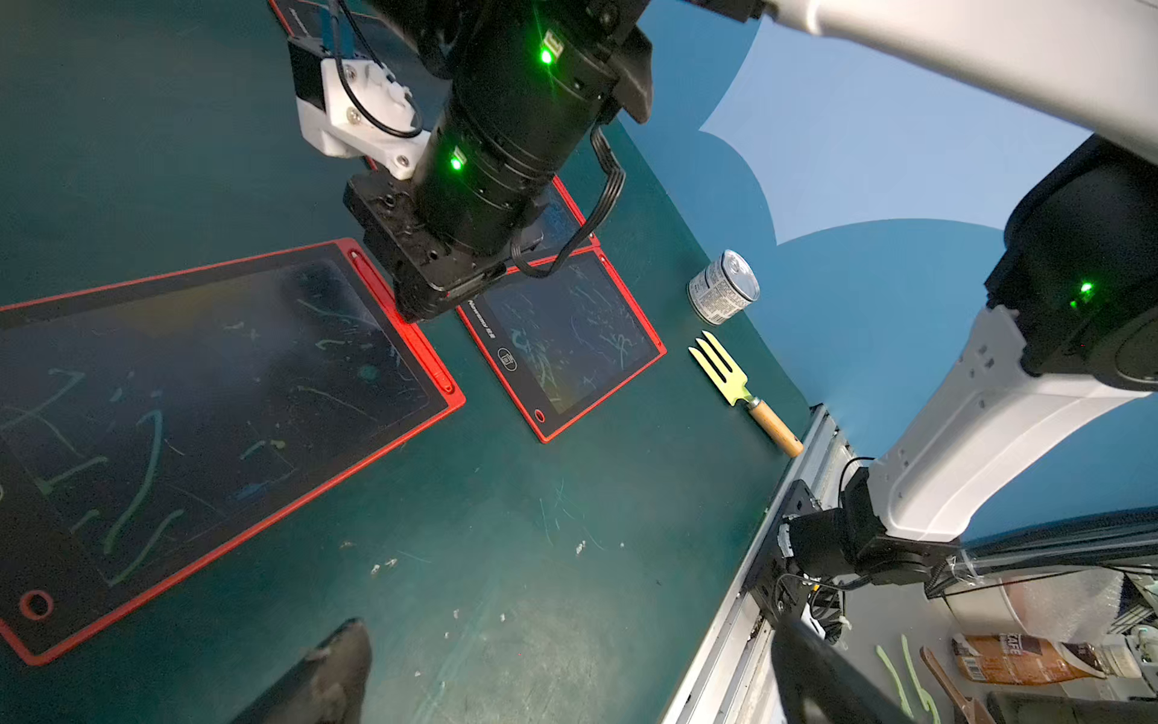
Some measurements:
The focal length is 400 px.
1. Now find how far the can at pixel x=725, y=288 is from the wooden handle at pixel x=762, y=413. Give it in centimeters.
15.4 cm
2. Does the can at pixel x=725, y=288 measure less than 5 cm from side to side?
no
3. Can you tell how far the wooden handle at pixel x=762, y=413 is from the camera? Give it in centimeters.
50.7 cm
